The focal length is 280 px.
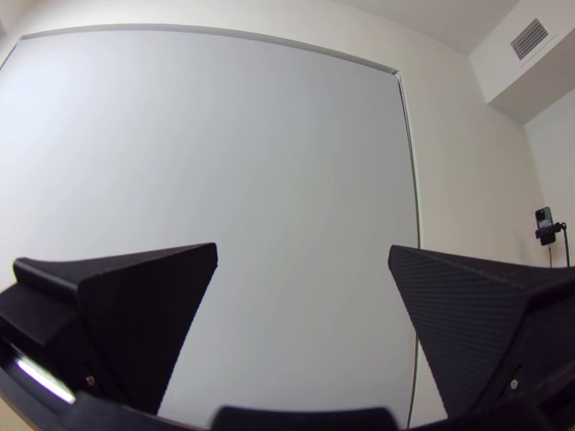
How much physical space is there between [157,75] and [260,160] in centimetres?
44.0

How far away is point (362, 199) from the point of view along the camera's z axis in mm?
746

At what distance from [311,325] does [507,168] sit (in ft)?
3.403

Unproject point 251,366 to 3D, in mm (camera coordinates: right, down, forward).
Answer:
(-92, 372, 594)

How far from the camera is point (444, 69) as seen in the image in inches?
36.91

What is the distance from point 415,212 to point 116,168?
0.868 metres

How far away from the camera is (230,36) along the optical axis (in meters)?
0.795

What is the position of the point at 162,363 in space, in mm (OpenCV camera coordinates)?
(-39, 47, 70)

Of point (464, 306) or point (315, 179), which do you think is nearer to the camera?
point (464, 306)

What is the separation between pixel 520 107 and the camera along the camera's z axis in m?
0.883

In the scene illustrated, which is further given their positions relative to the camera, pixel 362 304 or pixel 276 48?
pixel 276 48

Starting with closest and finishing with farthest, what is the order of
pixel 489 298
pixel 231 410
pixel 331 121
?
pixel 489 298
pixel 231 410
pixel 331 121

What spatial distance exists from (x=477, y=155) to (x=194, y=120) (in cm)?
101.6

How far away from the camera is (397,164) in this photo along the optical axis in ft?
2.608

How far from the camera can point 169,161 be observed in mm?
657

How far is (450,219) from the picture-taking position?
786 millimetres

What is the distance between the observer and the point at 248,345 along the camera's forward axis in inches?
23.96

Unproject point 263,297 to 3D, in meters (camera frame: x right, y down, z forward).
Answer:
(-0.058, 0.200, 0.647)

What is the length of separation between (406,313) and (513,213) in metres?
0.675

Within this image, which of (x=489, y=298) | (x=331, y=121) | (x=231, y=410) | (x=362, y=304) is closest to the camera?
(x=489, y=298)

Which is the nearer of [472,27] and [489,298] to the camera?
[489,298]

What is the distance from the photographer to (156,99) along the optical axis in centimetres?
68.6

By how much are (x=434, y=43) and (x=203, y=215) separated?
124.2 cm
